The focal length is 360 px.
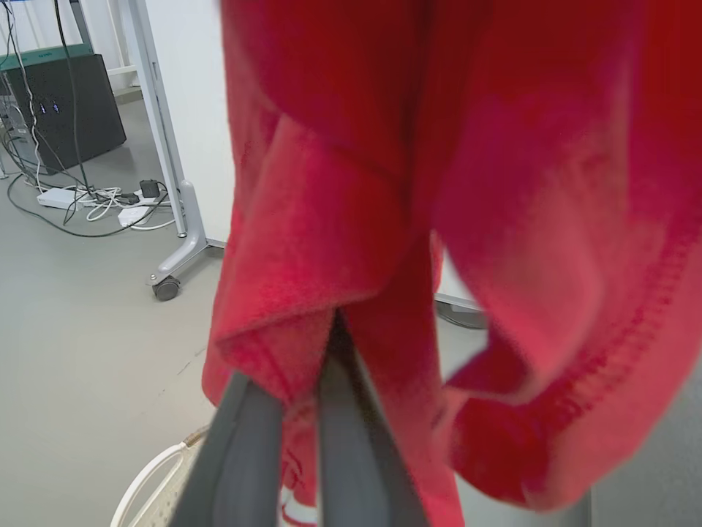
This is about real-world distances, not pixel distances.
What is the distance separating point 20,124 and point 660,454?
79.71 inches

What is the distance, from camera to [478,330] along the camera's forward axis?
811mm

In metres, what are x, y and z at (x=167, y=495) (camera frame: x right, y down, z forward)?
(-0.216, 0.276, 0.393)

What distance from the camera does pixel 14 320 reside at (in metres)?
0.744

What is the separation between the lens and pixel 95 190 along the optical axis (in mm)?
1302

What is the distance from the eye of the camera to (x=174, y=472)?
40.0cm

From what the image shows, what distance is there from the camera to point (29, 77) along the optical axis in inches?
48.51

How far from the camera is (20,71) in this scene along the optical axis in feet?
3.930

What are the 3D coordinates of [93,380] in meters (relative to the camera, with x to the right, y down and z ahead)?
(-0.507, 0.232, 0.637)

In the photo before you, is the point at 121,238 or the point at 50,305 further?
the point at 121,238

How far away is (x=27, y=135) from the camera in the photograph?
1.293 m

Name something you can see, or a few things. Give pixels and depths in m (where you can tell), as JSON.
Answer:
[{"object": "dark box", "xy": [63, 102], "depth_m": 1.399}, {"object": "clothing", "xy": [349, 220]}]

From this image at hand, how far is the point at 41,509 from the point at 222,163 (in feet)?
2.286

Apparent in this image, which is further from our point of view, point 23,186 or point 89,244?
point 23,186

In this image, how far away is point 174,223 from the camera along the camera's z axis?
114.4cm

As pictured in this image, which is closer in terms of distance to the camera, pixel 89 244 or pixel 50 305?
pixel 50 305

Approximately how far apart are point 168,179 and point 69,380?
1.970ft

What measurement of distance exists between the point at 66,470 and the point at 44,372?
9.69 inches
